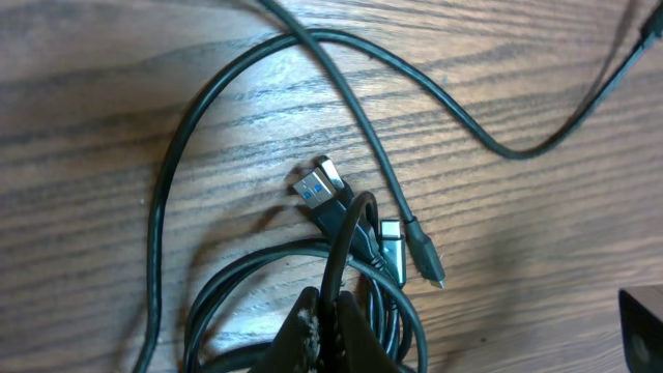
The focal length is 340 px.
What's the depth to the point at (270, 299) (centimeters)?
14.7 centimetres
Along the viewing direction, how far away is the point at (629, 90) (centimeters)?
19.5 centimetres
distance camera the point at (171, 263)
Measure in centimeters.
12.9 centimetres
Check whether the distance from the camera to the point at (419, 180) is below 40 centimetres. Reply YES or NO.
YES
